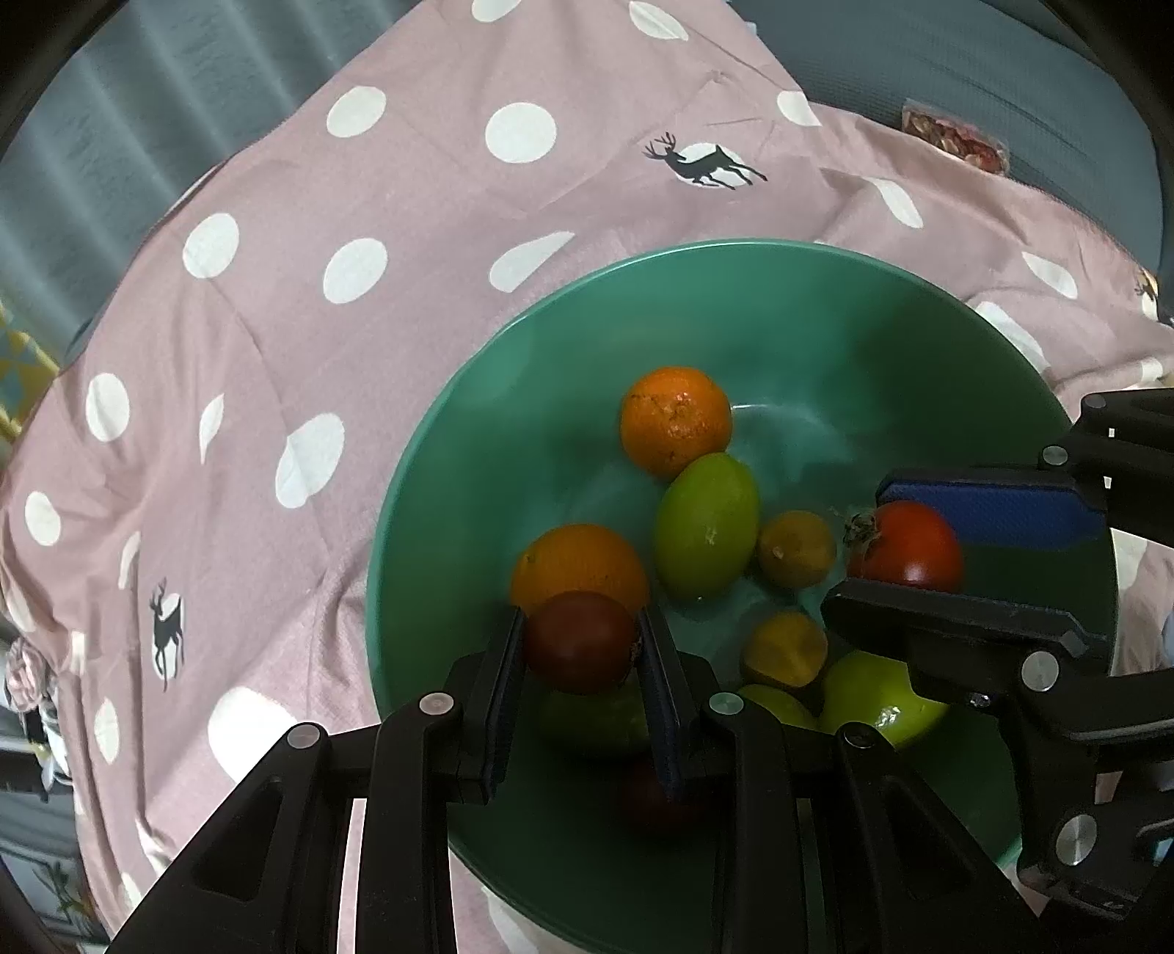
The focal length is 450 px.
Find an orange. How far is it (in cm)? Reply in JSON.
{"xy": [674, 415], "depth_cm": 15.7}
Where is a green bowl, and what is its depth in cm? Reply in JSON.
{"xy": [850, 369], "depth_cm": 14.8}
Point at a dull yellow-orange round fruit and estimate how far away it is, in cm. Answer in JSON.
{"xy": [784, 650], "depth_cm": 12.2}
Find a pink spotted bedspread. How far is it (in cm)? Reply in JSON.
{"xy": [271, 352], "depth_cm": 31.7}
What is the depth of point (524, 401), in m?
0.153
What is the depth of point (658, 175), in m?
0.316
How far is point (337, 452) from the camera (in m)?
0.248
